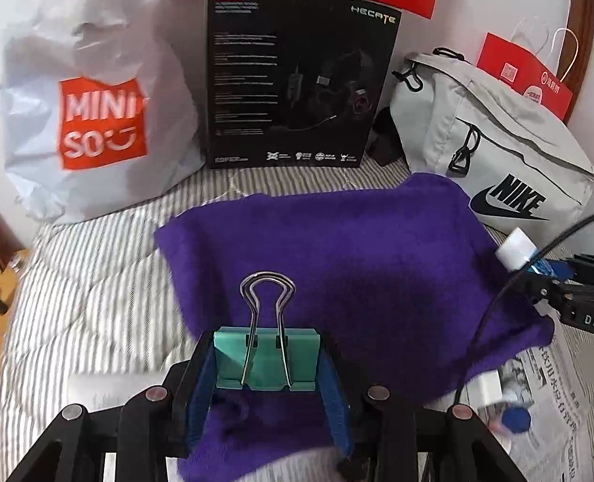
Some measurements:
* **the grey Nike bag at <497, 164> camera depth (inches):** 11.9
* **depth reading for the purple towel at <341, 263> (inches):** 10.7
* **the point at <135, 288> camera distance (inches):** 8.9
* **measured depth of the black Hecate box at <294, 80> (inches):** 11.3
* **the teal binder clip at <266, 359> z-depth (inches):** 4.1
